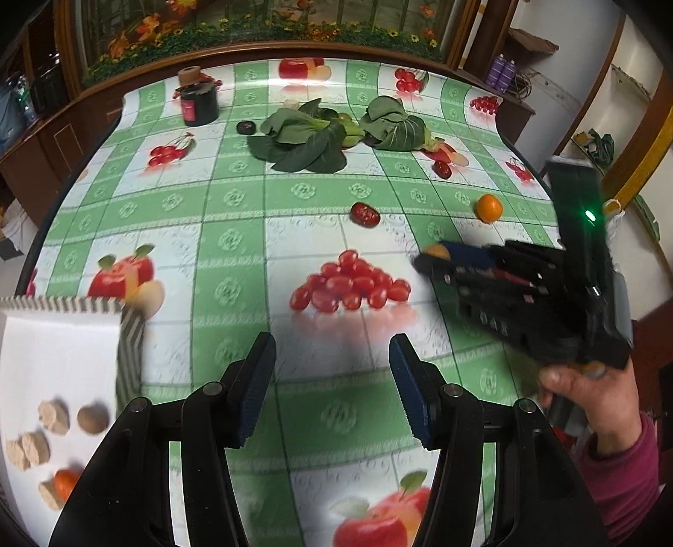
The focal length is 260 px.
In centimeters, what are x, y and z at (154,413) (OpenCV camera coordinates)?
(-5.9, 4.6, 6.2)

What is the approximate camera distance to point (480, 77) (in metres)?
0.998

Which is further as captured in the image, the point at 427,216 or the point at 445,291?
the point at 427,216

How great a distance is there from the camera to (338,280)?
0.675ft

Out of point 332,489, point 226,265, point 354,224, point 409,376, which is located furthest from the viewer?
point 354,224

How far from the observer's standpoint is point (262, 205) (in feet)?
0.775

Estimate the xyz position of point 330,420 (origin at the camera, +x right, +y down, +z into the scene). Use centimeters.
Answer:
(-0.3, 9.5, 15.2)

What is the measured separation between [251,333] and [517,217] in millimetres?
363

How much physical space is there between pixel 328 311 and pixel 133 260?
0.593 feet

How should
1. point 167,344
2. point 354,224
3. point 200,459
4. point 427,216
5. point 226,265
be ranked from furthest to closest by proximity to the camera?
1. point 427,216
2. point 354,224
3. point 226,265
4. point 167,344
5. point 200,459

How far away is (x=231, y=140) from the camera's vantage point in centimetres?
28.9

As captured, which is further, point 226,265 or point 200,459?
point 226,265

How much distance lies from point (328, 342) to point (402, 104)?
358 mm

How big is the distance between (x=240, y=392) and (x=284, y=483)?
0.105 m

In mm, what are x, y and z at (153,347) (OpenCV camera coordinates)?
(-134, 54, 154)

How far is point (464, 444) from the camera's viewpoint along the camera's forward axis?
5.2cm

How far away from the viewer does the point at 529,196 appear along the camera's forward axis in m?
0.348

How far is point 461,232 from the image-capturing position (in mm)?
261

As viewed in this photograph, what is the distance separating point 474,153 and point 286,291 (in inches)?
15.66

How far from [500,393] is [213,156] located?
38.4 cm

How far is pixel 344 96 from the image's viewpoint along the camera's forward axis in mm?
386

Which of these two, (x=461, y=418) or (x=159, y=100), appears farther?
(x=159, y=100)

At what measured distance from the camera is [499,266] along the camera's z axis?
0.193 meters
